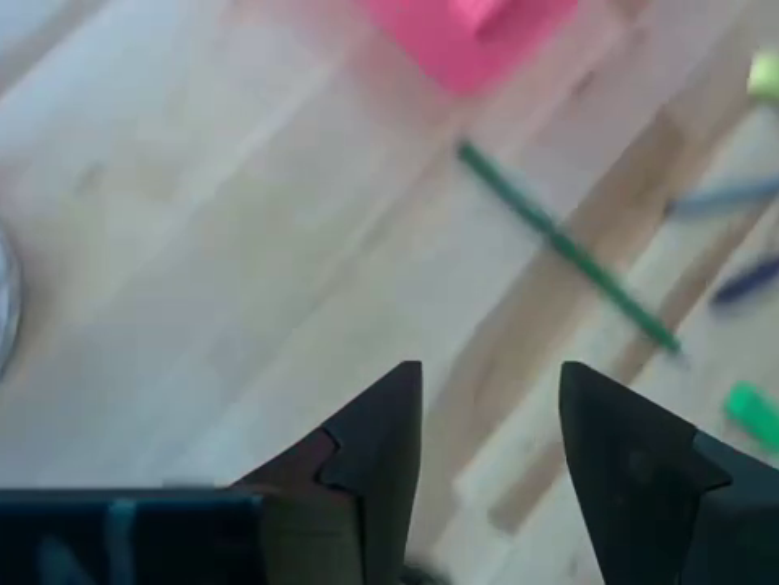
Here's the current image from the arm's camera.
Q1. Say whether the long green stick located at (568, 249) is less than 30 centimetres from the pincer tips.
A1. yes

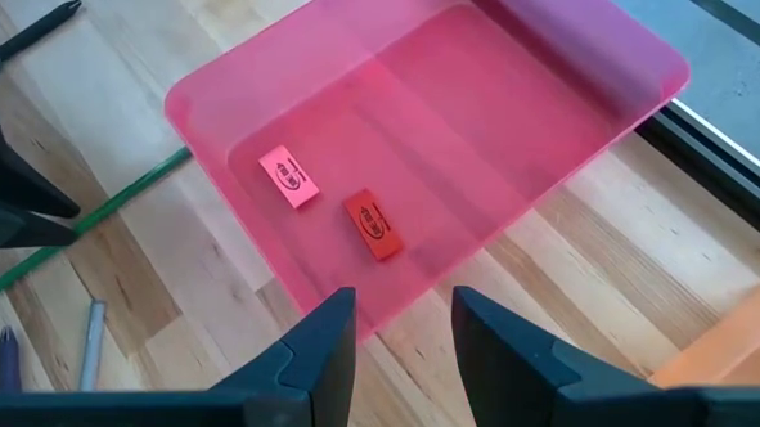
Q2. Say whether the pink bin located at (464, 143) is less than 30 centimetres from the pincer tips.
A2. yes

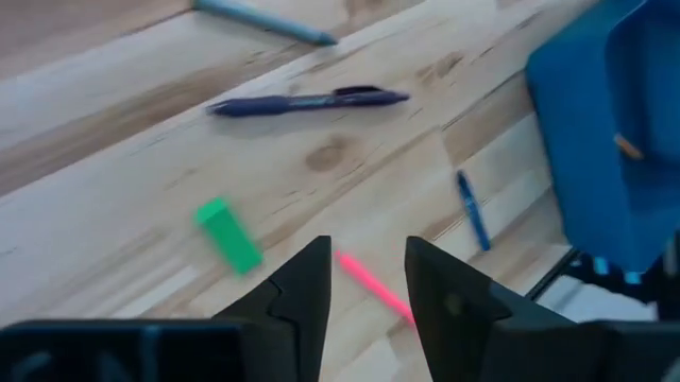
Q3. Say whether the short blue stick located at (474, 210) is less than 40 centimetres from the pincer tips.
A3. yes

